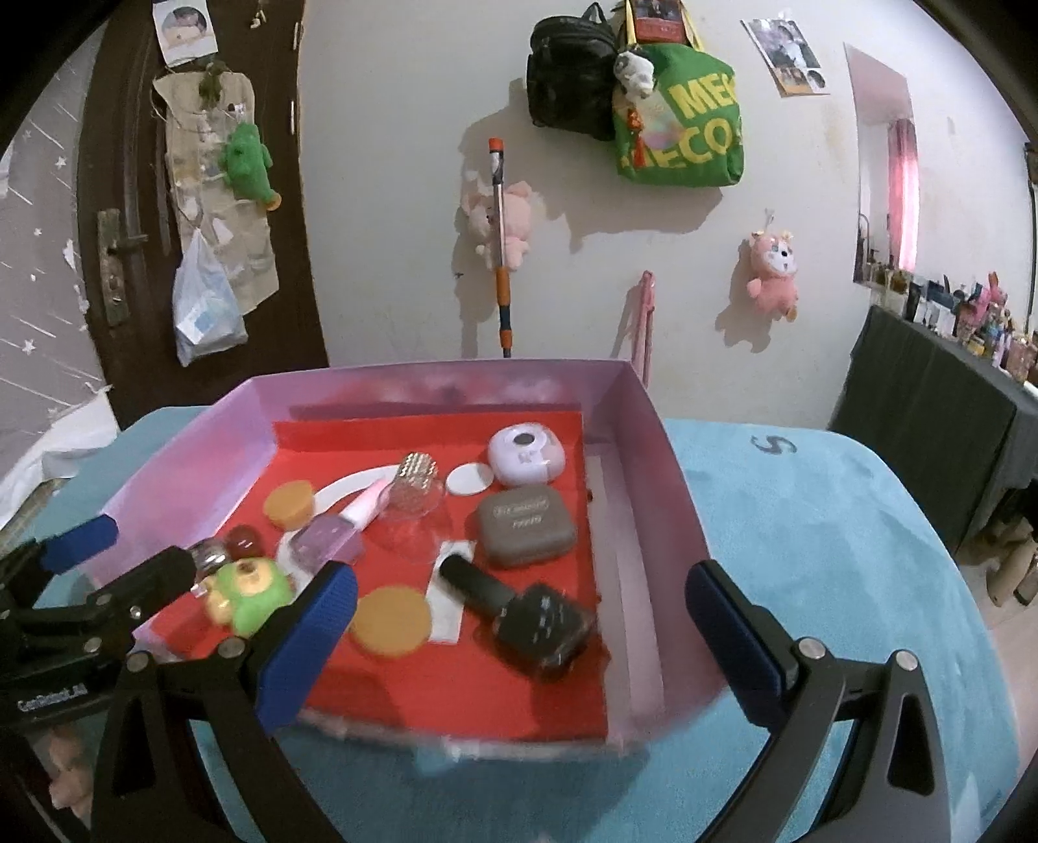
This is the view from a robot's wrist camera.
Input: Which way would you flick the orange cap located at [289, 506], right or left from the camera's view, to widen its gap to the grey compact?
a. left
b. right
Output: a.
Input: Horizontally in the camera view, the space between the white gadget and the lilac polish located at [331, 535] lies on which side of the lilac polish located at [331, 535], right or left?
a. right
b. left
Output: a.
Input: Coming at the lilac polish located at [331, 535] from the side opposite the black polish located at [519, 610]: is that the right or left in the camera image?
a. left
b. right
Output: a.
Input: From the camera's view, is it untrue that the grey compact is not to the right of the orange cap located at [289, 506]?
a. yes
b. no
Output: a.
